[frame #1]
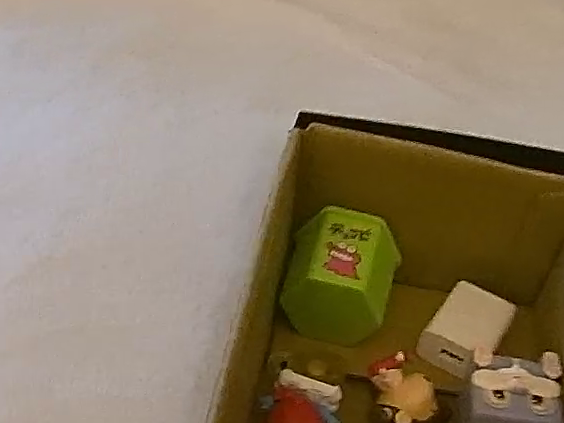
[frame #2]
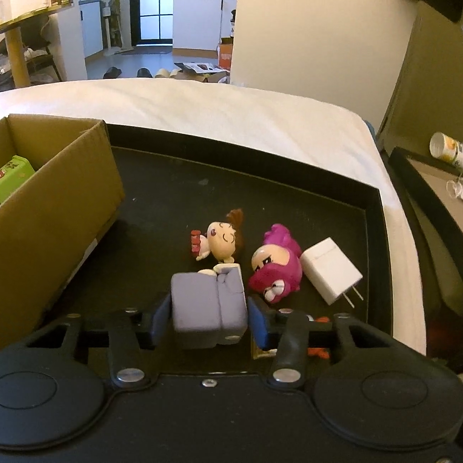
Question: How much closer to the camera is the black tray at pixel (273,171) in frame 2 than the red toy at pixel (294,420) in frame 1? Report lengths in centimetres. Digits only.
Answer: 4.5

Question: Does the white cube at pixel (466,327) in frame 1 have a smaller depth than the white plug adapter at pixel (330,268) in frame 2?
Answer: No.

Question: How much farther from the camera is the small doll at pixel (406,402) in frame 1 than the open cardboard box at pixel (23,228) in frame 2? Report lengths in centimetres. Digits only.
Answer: 20.9

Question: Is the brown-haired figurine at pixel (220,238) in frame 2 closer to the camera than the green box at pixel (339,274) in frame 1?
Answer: Yes.

